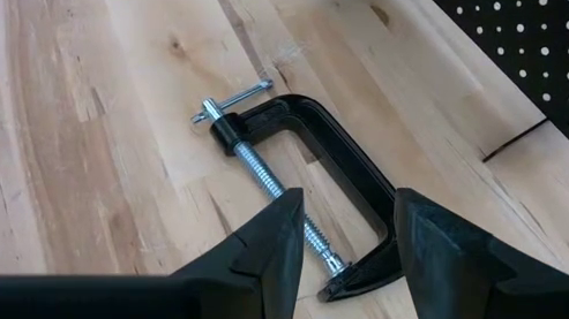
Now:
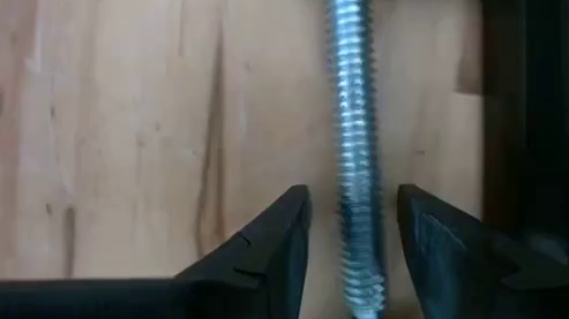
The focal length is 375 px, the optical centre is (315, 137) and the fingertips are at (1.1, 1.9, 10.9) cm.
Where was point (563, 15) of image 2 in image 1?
[322, 120]
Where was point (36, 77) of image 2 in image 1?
[146, 253]
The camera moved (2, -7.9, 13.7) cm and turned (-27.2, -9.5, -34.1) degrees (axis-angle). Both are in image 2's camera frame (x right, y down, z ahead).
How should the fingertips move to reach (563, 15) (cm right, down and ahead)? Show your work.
Same point in image 1: (322, 120)
Lens distortion: small
Corrected for the turn = (322, 120) rotated by (27.2, 9.5, 34.1) degrees = (456, -39)
Disparity in x = 456 − 563 = -107 px
Pixels from centre = 456 − 315 = 141 px
Depth = (focal length × move right − pixels from centre × move ahead) ÷ disparity = (375 × 2 − 141 × 13.7) ÷ (-107) = (750 − 1931.7) ÷ (-107) = -1181.7 ÷ (-107) = 11.0 cm
Right of the camera = (x − centre x) × depth ÷ focal length = (563 − 315) × 11.0 ÷ 375 = 7.3 cm
Down from the camera = (y − centre y) × depth ÷ focal length = (15 − 137) × 11.0 ÷ 375 = -3.6 cm
From the fingertips = (right, down, depth) − fingertips = (7.3, -3.6, 11.0) − (1.1, 1.9, 10.9) = (6.2, -5.5, 0.1) cm
Would closing now pinch that exact spot? no
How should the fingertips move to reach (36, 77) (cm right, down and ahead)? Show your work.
Same point in image 1: (146, 253)
Lens distortion: small
Corrected for the turn = (146, 253) rotated by (27.2, 9.5, 34.1) degrees = (228, -14)
Disparity in x = 228 − 36 = 192 px
Pixels from centre = 228 − 315 = -87 px
Depth = (focal length × move right − pixels from centre × move ahead) ÷ disparity = (375 × 2 − (-87) × 13.7) ÷ 192 = (750 − (-1191.9)) ÷ 192 = 1941.9 ÷ 192 = 10.1 cm
Right of the camera = (x − centre x) × depth ÷ focal length = (36 − 315) × 10.1 ÷ 375 = -7.5 cm
Down from the camera = (y − centre y) × depth ÷ focal length = (77 − 137) × 10.1 ÷ 375 = -1.6 cm
From the fingertips = (right, down, depth) − fingertips = (-7.5, -1.6, 10.1) − (1.1, 1.9, 10.9) = (-8.6, -3.5, -0.8) cm
Would closing now pinch that exact spot? no
